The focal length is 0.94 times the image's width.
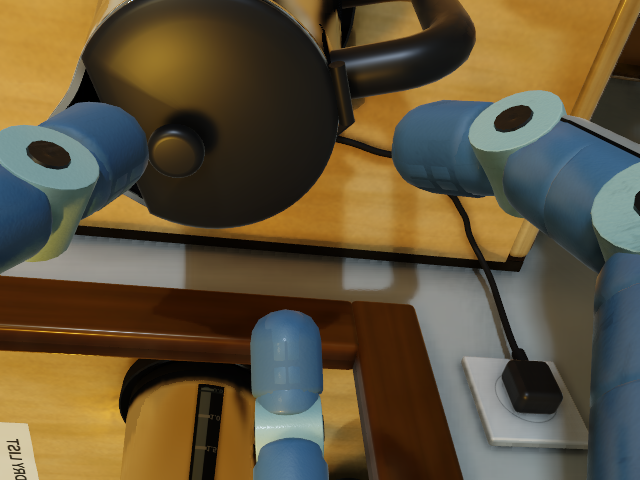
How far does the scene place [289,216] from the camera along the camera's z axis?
1.870 ft

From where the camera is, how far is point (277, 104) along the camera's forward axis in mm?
264

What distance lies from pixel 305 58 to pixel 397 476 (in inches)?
10.57

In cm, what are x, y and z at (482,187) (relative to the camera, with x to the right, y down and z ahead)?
(2.9, -0.9, 10.9)

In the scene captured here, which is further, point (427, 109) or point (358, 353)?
point (358, 353)

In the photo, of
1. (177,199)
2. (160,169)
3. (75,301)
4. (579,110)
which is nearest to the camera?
(160,169)

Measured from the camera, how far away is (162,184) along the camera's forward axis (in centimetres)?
28.5

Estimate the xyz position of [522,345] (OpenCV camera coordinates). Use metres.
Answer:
(0.183, 0.096, 0.547)

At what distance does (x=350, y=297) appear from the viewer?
0.562 m

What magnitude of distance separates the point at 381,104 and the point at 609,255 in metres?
0.447

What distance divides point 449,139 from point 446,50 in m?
0.183

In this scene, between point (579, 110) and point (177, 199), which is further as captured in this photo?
point (579, 110)

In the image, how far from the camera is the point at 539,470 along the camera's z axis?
44.1 cm

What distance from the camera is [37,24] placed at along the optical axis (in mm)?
450

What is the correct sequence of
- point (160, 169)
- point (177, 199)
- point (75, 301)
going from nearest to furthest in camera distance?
1. point (160, 169)
2. point (177, 199)
3. point (75, 301)

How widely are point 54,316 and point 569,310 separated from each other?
1.541 feet

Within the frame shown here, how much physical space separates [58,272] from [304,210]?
0.224m

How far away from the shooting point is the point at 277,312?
15.3cm

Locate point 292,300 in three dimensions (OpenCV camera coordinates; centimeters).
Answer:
(-2.3, 5.1, 50.5)

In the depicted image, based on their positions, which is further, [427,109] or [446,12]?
[446,12]

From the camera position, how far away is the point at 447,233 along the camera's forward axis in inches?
23.45

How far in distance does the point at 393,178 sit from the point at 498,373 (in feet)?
0.632

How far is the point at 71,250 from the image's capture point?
55.1cm
